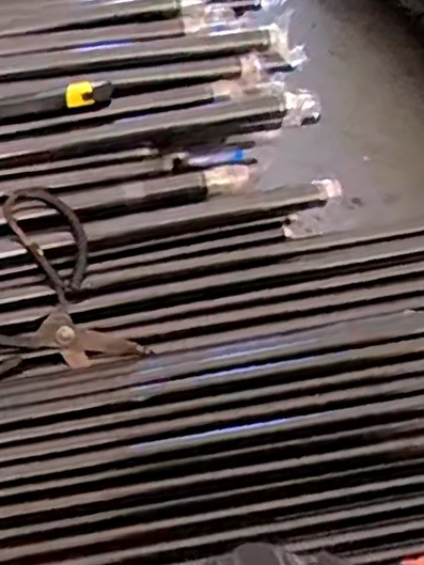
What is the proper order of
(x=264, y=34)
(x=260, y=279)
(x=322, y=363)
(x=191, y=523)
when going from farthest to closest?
(x=264, y=34)
(x=260, y=279)
(x=322, y=363)
(x=191, y=523)

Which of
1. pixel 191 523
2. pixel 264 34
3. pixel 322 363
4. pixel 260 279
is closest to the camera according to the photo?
pixel 191 523

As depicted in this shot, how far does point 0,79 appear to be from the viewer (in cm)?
62.6

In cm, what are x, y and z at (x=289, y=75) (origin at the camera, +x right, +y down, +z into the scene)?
(9.3, -24.9, 85.7)

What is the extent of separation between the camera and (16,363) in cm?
53.7

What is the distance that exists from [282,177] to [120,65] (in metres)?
1.368

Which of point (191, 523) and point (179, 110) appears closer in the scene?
point (191, 523)

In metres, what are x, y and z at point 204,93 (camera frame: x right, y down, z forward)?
(-0.007, -0.179, 0.671)

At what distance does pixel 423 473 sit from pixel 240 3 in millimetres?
601

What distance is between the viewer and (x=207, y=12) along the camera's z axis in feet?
2.346

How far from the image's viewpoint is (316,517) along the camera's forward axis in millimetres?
508

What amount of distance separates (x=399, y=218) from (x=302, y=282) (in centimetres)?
136.6

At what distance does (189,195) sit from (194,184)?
0.46 inches

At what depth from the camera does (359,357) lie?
561 millimetres

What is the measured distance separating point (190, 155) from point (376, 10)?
205.6cm

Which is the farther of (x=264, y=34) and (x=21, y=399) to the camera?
(x=264, y=34)

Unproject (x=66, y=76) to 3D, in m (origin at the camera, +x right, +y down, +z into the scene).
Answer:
(-0.132, -0.187, 0.635)

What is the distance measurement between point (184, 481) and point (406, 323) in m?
0.220

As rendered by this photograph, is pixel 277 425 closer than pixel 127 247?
Yes

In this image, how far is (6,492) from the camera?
0.494m

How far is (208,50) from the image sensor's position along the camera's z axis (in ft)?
2.253

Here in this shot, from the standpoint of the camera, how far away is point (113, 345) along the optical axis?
1.819 feet

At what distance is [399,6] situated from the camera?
2483mm
